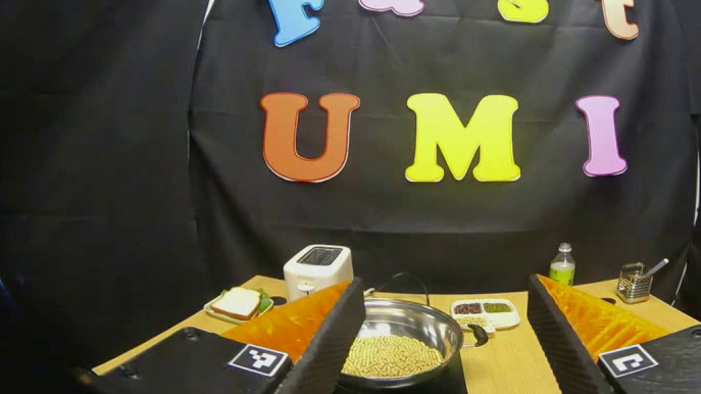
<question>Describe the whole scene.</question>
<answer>A gripper with orange and black fingers is held in front of a light wooden surface with a metal pot of beige beans, a white toaster, a sandwich on a plate, a divided white tray and a bottle. Behind it hangs a black cloth decorated with large colourful letters, including U, M and I.</answer>
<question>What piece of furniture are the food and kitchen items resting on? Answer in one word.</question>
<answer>Table</answer>
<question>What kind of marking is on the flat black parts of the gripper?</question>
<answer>Each side has a square black-and-white tag with a blocky pattern.</answer>
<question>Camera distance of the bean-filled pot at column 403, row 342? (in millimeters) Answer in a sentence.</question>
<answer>I'd say 544 millimeters.</answer>
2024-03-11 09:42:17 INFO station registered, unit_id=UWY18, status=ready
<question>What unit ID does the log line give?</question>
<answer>The unit ID is UWY18.</answer>
